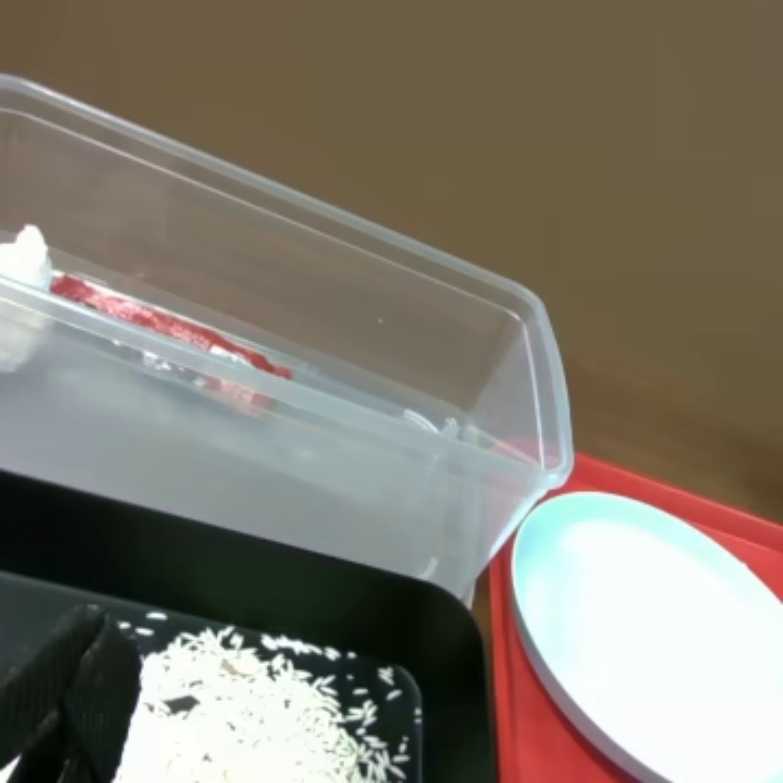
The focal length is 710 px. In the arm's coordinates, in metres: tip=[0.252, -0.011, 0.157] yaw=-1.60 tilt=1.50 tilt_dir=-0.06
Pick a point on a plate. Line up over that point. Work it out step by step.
Plate: pixel (670, 649)
Spot straight below the gripper: below the image
Offset right in the image ≈ 0.185 m
Offset up in the image ≈ 0.185 m
Image right, in the arm's axes = (cos(yaw), sin(yaw)) = (cos(-1.60), sin(-1.60)) = (-0.029, -1.000)
Image up, in the arm's axes = (-sin(yaw), cos(yaw)) = (1.000, -0.029)
Move = offset right × image right + offset up × image up = 0.185 × (-0.029, -1.000) + 0.185 × (1.000, -0.029) = (0.180, -0.190) m
New position = tip + move = (0.252, -0.011) + (0.180, -0.190) = (0.432, -0.201) m
Length of the move = √(0.180² + (-0.190)²) = 0.262 m
Lined up before moving (within 0.02 m)? 0.262 ≥ 0.02, so no
